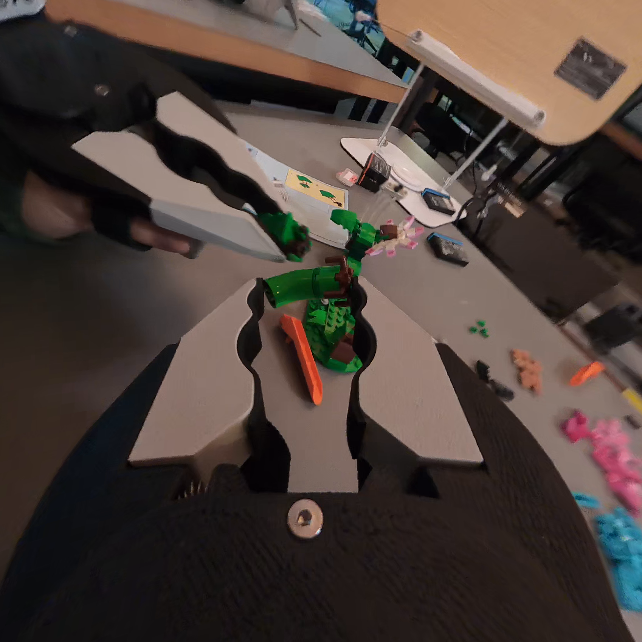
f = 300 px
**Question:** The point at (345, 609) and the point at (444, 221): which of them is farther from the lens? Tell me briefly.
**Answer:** That's the point at (444, 221).

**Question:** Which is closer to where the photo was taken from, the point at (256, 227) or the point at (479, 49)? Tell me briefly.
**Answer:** The point at (256, 227) is closer.

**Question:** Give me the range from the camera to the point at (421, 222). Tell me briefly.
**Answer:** The depth is 460 millimetres.

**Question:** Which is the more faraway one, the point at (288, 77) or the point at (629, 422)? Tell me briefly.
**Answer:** The point at (288, 77).

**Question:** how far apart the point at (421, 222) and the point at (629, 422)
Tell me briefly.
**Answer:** It's about 357 millimetres.

